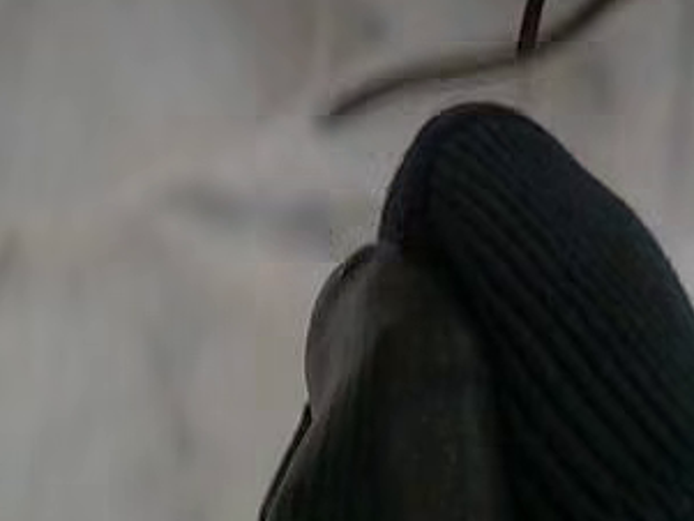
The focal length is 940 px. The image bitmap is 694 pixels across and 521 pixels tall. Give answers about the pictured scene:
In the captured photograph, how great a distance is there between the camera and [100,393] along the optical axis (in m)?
0.80

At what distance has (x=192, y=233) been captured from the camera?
86.5 cm

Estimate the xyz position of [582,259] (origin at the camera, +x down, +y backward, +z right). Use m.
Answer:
(0.000, -0.073, 0.018)

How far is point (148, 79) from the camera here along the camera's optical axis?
37.79 inches

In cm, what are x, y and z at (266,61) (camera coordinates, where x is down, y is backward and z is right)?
(-20.7, -97.4, -8.3)

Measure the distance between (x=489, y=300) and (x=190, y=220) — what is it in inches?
32.08

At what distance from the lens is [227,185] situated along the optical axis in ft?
2.92

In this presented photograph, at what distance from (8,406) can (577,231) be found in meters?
0.79

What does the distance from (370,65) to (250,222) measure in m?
0.23

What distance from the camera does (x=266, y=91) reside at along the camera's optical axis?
0.95m

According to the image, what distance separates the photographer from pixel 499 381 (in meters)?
0.07

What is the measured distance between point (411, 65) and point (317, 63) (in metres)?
0.10

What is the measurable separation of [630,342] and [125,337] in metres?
0.78

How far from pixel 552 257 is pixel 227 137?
0.86 meters

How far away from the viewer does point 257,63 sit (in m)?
0.97

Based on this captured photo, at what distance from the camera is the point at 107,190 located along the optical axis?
889 millimetres

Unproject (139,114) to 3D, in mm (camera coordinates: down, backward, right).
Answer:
(-144, -935, -203)

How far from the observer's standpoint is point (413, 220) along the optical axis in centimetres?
8.5
